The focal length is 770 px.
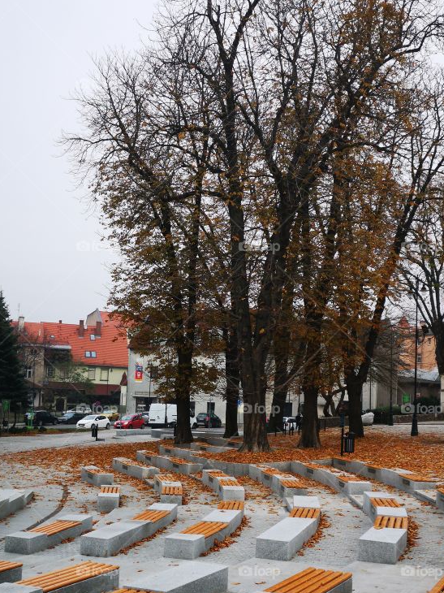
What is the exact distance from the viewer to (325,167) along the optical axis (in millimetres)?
26037

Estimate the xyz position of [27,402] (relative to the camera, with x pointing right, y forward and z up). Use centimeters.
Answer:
(-1260, 4988, -687)

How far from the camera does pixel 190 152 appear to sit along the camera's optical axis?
26.5 m

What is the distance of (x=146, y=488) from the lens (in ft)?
61.8

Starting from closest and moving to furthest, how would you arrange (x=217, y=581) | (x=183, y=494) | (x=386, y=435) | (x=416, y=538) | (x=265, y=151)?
(x=217, y=581)
(x=416, y=538)
(x=183, y=494)
(x=265, y=151)
(x=386, y=435)

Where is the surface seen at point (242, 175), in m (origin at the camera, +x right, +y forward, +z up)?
(0.64, 24.16, 3.69)

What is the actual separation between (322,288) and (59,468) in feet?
34.3

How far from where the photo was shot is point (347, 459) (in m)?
23.0

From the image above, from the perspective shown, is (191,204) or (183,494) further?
(191,204)

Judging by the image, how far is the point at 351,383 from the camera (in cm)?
3310

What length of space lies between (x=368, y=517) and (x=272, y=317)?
37.3ft

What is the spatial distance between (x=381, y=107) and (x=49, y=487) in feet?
51.7

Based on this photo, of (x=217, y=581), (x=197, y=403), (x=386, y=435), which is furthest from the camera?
(x=197, y=403)

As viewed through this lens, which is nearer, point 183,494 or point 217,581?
point 217,581

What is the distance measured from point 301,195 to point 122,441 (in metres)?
19.6

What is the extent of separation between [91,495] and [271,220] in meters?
10.2

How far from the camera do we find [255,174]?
24.4m

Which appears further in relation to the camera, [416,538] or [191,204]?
[191,204]

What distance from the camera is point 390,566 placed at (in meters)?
9.81

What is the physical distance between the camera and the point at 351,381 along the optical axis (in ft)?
108

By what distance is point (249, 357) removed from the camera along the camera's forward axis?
81.9 ft

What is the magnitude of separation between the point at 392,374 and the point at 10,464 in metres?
29.3

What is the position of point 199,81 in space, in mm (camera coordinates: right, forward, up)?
(-756, 26895, 7245)
